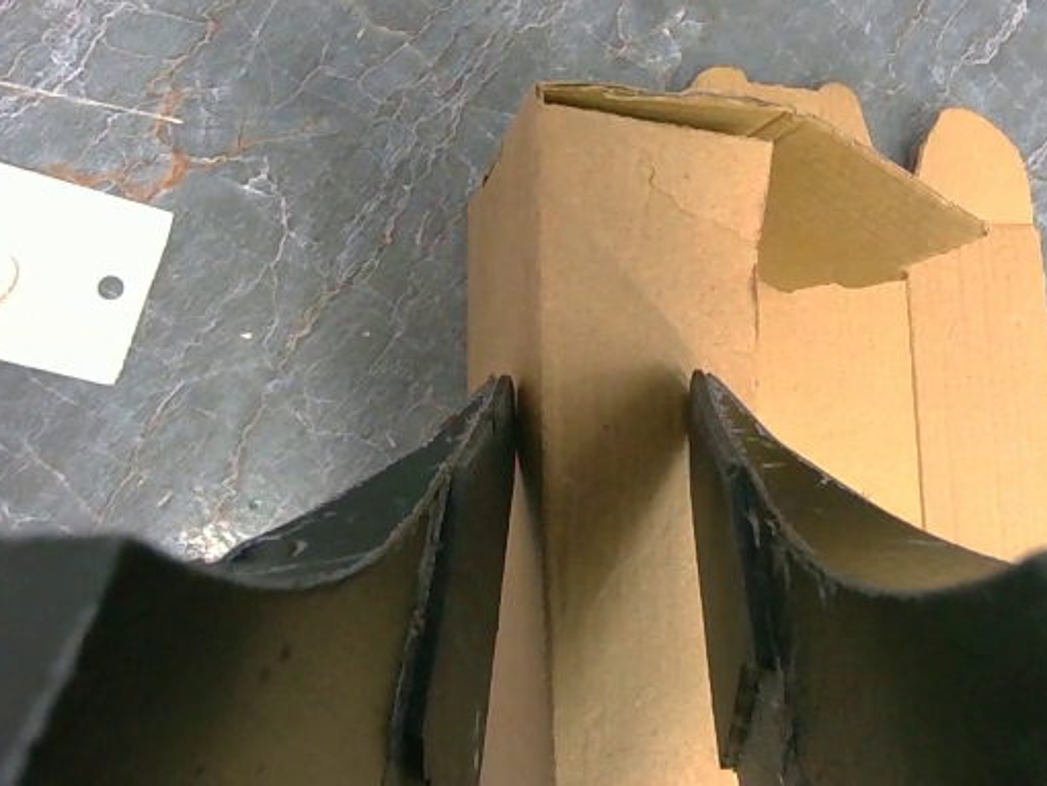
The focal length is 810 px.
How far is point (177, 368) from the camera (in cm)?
19.7
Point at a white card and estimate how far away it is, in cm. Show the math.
Pixel: (35, 241)
Opposite edges: (7, 360), (59, 180)
Apparent span = √((59 - 7)² + (360 - 180)²) = 187 px
Actual span ≈ 4.4 cm
Distance from the camera = focal length × actual span / apparent span = 810 × 4.4 / 187 = 19.1 cm
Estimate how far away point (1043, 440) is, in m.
0.268
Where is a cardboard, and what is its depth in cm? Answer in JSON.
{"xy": [662, 237], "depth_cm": 14.6}
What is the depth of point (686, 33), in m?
0.249
